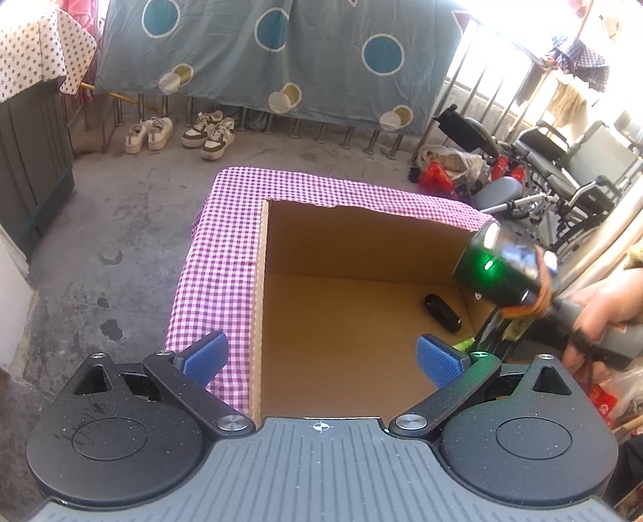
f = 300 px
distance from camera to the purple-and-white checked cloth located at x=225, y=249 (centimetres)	35.1
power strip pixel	No power strip in view
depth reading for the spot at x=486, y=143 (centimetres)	98.8
